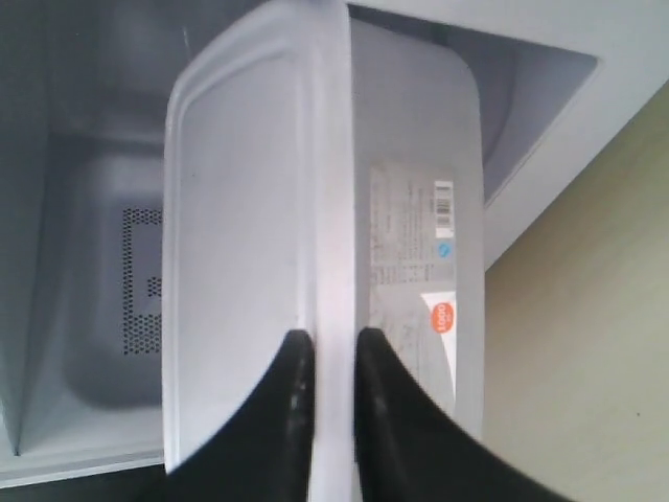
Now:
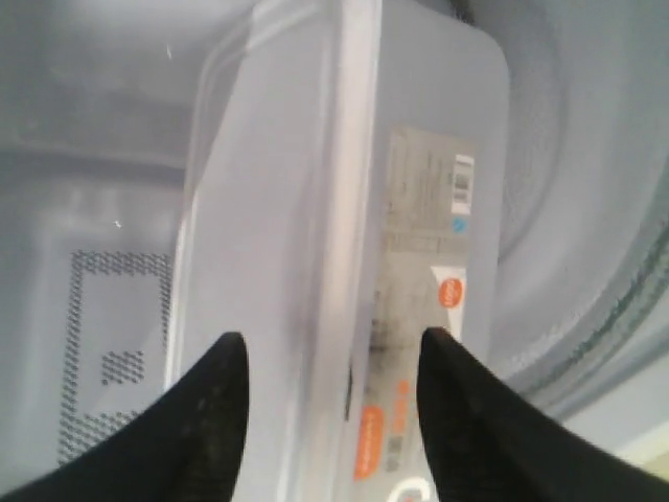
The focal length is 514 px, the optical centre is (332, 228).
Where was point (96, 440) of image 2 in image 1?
[146, 330]
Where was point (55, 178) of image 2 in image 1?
[109, 155]
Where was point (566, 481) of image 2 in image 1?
on the gripper
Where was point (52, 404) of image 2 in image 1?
[117, 307]
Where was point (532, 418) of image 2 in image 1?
on the gripper
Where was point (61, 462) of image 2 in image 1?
[124, 342]
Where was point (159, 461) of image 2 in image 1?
on the gripper
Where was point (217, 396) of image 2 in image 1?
on the gripper
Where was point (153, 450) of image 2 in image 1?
on the gripper
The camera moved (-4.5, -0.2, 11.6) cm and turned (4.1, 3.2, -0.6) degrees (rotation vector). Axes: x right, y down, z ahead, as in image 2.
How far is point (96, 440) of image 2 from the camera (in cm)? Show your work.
Match in image 1: (146, 330)
Lens distortion: small
Corrected for the turn = (146, 330) rotated by (-4.1, -3.2, 0.6) degrees = (108, 369)
Shift in y = 369 − 440 = -71 px
Pixels from centre = 369 − 228 = 141 px
Depth = (focal length × move down − pixels from centre × move ahead) / shift = (514 × (-0.2) − 141 × 11.6) / (-71) = (-102.8 − 1635.6) / (-71) = -1738.4 / (-71) = 24.5 cm
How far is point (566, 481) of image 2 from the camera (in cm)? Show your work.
Match in image 1: it moves with the camera, so can't triangulate
Depth ≈ 6.2 cm
